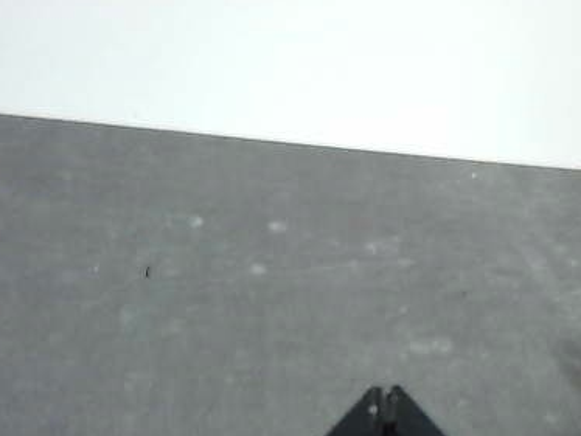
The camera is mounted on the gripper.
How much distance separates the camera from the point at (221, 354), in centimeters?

43.5 cm.

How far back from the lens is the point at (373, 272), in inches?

21.4 in.

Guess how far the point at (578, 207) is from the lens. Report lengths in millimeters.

699 mm.

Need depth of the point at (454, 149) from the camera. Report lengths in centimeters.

77.8 cm.

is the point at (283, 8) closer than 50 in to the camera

Yes.

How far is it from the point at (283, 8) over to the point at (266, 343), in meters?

0.377 m.

